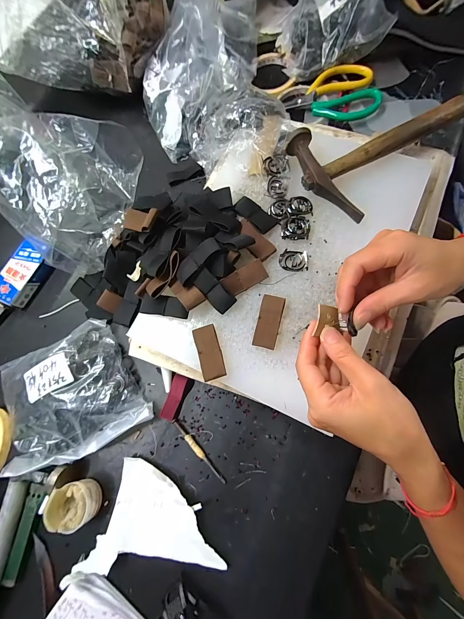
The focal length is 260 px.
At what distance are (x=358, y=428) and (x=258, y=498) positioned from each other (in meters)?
0.18

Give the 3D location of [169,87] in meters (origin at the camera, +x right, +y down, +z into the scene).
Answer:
(-0.097, -0.350, 0.446)

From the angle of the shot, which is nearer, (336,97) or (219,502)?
(219,502)

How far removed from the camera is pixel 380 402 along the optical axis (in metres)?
0.18

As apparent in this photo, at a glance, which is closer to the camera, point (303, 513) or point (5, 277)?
point (303, 513)

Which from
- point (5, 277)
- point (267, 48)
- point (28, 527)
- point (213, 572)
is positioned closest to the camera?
point (213, 572)

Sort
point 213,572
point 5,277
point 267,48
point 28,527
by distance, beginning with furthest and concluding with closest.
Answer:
point 267,48
point 5,277
point 28,527
point 213,572

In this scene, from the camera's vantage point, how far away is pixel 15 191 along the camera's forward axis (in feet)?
1.00

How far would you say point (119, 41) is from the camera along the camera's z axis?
1.438 ft

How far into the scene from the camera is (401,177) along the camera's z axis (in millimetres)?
336

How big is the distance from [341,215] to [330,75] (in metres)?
0.29

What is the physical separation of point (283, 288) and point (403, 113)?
36.2 centimetres

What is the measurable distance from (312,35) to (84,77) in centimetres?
36.7

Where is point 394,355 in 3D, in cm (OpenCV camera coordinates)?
(19.1, 5.6, 28.8)

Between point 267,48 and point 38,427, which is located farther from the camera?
point 267,48

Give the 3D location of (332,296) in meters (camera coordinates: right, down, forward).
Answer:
(0.119, -0.012, 0.297)

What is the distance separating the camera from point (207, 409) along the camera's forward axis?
328mm

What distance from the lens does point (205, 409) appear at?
0.33m

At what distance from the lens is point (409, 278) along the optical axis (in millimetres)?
202

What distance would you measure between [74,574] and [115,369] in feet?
0.69

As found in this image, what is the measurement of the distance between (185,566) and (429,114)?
606 millimetres

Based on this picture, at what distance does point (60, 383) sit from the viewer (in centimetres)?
32.2

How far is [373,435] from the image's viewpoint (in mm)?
175
